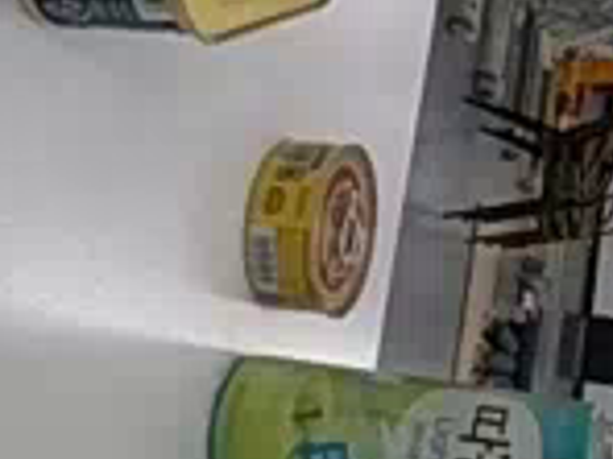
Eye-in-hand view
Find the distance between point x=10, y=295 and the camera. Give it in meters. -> About 0.255 m
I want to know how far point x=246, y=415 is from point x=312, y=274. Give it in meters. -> About 0.061 m
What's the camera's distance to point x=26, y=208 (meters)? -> About 0.258 m
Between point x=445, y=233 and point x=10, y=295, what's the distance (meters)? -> About 3.783 m
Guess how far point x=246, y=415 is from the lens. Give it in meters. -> About 0.358 m
